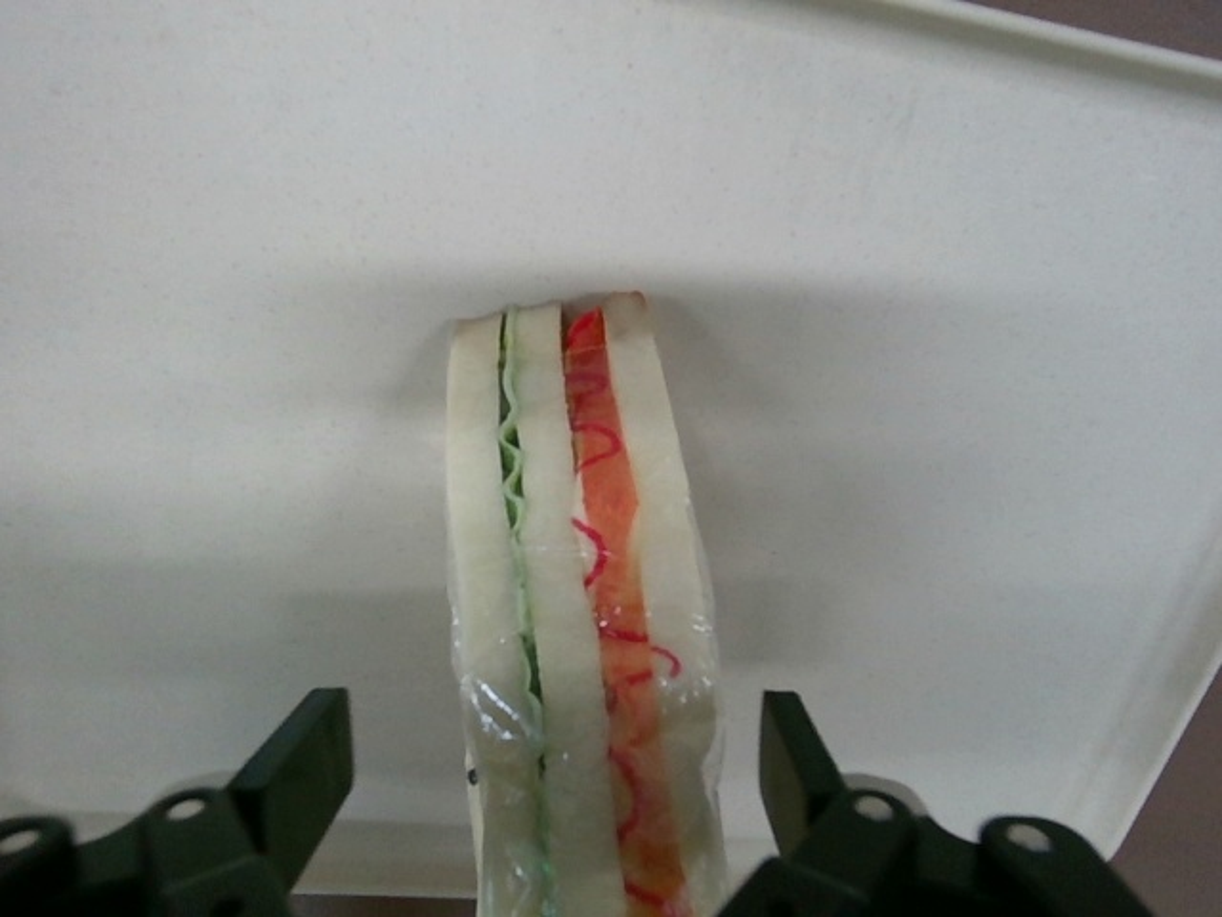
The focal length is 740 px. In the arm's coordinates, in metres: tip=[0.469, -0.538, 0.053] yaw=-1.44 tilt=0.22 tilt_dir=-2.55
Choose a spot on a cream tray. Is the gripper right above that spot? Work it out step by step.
Cream tray: pixel (230, 287)
Spot straight below the gripper: (561, 705)
Error right in the picture ≈ -0.071 m
Error up in the picture ≈ 0.087 m
Picture right, in the arm's axes = (cos(yaw), sin(yaw)) = (cos(-1.44), sin(-1.44)) = (0.130, -0.991)
Picture up, in the arm's axes = (-sin(yaw), cos(yaw)) = (0.991, 0.130)
Move = error right × picture right + error up × picture up = -0.071 × (0.130, -0.991) + 0.087 × (0.991, 0.130) = (0.077, 0.082) m
Goal = tip + move = (0.469, -0.538) + (0.077, 0.082) = (0.546, -0.456) m
Distance to move = √(0.077² + 0.082²) = 0.112 m
Lined up (within 0.02 m)? 0.112 ≥ 0.02, so no
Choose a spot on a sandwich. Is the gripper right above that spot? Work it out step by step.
Sandwich: pixel (573, 633)
Spot straight below the gripper: (561, 705)
Error right in the picture ≈ 0.003 m
Error up in the picture ≈ 0.033 m
Picture right, in the arm's axes = (cos(yaw), sin(yaw)) = (cos(-1.44), sin(-1.44)) = (0.130, -0.991)
Picture up, in the arm's axes = (-sin(yaw), cos(yaw)) = (0.991, 0.130)
Move = error right × picture right + error up × picture up = 0.003 × (0.130, -0.991) + 0.033 × (0.991, 0.130) = (0.033, 0.001) m
Goal = tip + move = (0.469, -0.538) + (0.033, 0.001) = (0.502, -0.537) m
Distance to move = √(0.033² + 0.001²) = 0.033 m
Lined up (within 0.02 m)? 0.033 ≥ 0.02, so no
